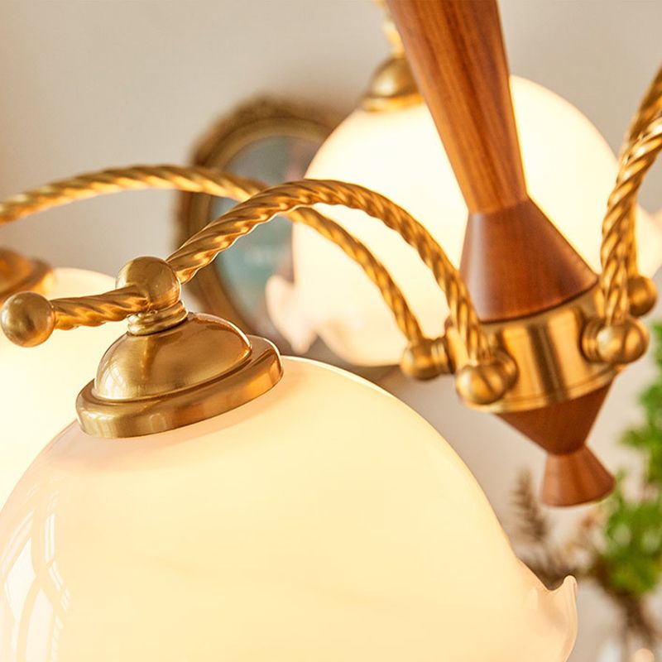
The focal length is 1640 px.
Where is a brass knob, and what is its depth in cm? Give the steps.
Pixel: (486, 379)
Endpoints: (458, 393), (515, 365)
Size in pixels = sqrt((515 - 458)^2 + (393 - 365)^2) = 64 px
Real size ≈ 3.5 cm
Depth = focal length * real size / size in pixels = 1640 * 3.5 / 64 = 89.7 cm
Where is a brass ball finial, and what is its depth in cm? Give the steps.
Pixel: (154, 295)
Endpoints: (143, 256), (163, 329)
Size in pixels = sqrt((163 - 143)^2 + (329 - 256)^2) = 76 px
Real size ≈ 3.2 cm
Depth = focal length * real size / size in pixels = 1640 * 3.2 / 76 = 69.1 cm
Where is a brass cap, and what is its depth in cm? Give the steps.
Pixel: (175, 378)
Endpoints: (76, 406), (276, 350)
Size in pixels = sqrt((276 - 76)^2 + (406 - 350)^2) = 208 px
Real size ≈ 8.8 cm
Depth = focal length * real size / size in pixels = 1640 * 8.8 / 208 = 69.4 cm
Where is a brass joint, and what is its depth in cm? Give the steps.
Pixel: (534, 360)
Endpoints: (458, 388), (600, 309)
Size in pixels = sqrt((600 - 458)^2 + (388 - 309)^2) = 162 px
Real size ≈ 9.1 cm
Depth = focal length * real size / size in pixels = 1640 * 9.1 / 162 = 92.1 cm
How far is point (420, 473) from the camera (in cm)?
67.0
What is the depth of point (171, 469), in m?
0.65
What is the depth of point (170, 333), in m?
0.71
